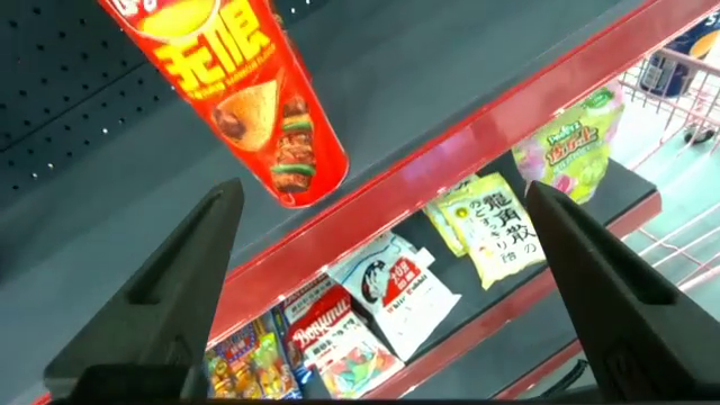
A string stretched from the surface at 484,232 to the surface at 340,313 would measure 11.1 in.
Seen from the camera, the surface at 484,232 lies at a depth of 25.0 in.
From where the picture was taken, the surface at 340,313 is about 24.3 in away.
